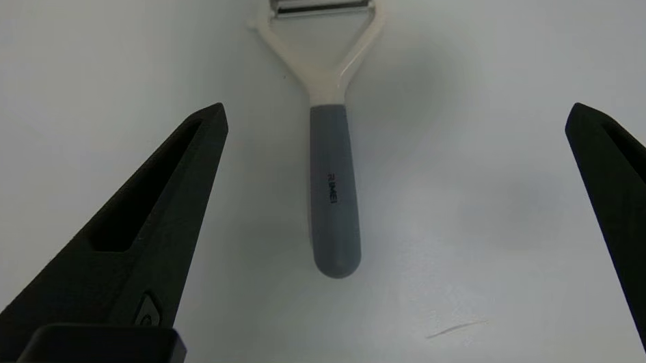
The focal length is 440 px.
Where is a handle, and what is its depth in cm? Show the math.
Pixel: (333, 211)
Endpoints: (310, 193), (355, 189)
Size in the image = √((355 - 310)² + (193 - 189)²) = 45 px
Actual size ≈ 2.2 cm
Depth = focal length · actual size / size in the image = 440 · 2.2 / 45 = 21.5 cm
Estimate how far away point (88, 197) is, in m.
0.238
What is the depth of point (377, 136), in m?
0.238
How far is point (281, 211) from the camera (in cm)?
23.5
